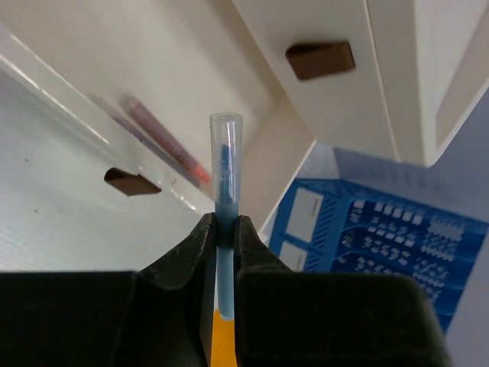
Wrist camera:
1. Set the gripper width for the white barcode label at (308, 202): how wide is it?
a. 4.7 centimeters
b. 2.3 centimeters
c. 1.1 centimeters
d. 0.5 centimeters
a
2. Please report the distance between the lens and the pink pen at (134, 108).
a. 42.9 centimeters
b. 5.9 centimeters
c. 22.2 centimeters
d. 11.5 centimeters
c
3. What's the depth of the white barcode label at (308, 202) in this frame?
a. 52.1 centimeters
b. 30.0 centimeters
a
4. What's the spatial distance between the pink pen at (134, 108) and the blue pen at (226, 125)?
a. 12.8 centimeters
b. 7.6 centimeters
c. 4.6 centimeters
a
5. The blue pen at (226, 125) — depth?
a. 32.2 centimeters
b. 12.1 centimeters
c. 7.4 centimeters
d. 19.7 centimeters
b
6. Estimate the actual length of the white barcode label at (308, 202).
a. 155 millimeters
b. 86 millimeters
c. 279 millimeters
b
